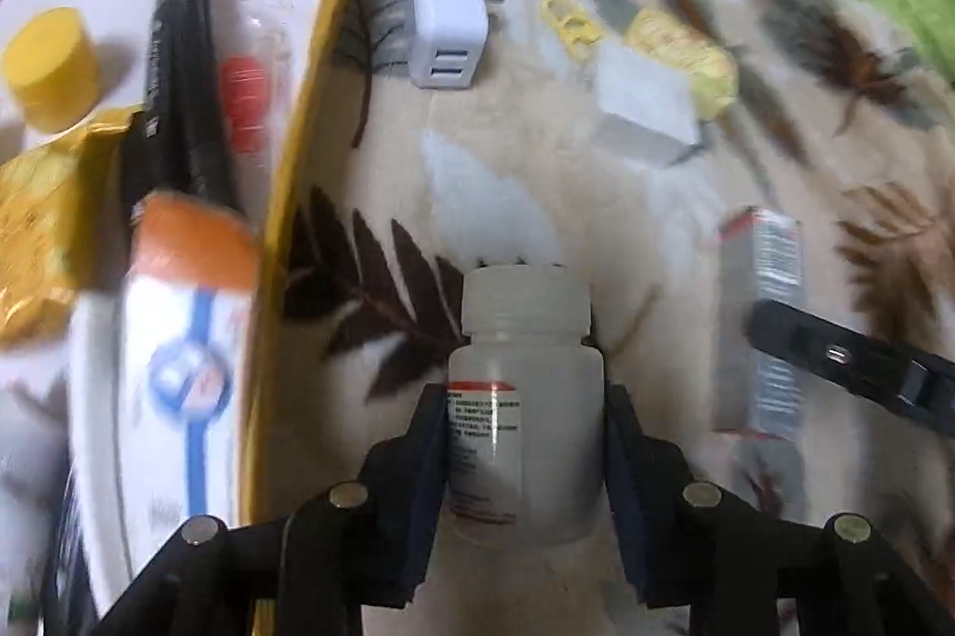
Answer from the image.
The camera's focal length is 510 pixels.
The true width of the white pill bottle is 3.3 centimeters.
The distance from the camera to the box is 19.3 centimeters.
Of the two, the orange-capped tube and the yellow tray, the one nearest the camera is the orange-capped tube.
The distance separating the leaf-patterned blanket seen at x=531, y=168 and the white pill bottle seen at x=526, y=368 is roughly 11.3 centimeters.
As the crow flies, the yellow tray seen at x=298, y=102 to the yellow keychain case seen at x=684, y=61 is 18.7 centimeters.
